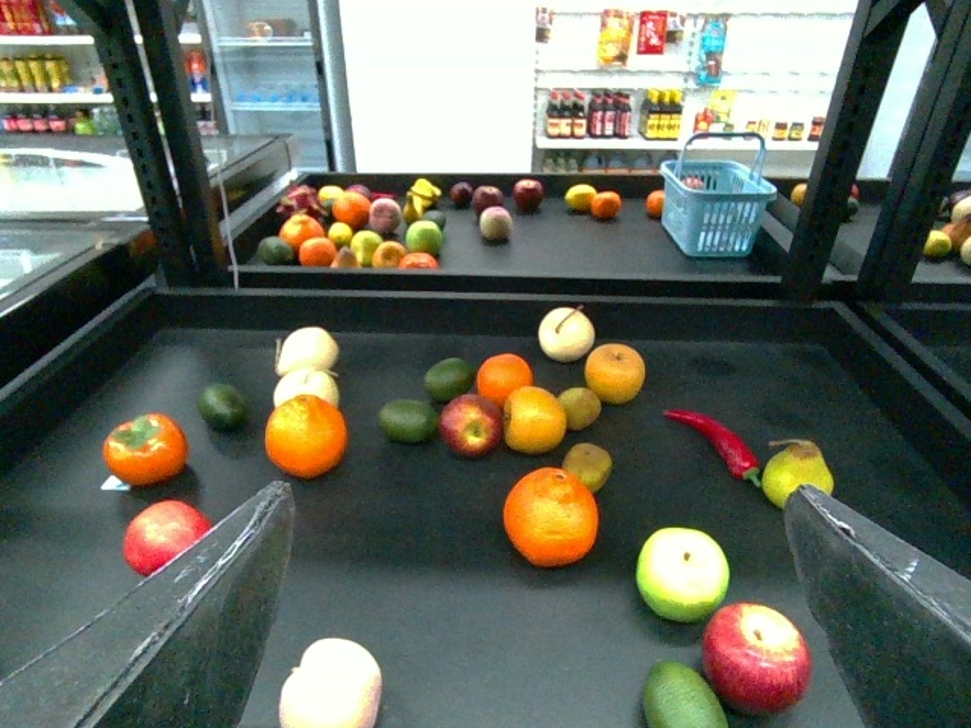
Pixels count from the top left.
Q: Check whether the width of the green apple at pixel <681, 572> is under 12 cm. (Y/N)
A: Y
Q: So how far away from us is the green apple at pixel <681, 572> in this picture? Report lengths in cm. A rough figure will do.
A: 55
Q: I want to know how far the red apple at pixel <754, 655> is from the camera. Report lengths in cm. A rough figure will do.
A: 47
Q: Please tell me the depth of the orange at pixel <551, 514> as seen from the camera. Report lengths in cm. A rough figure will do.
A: 59
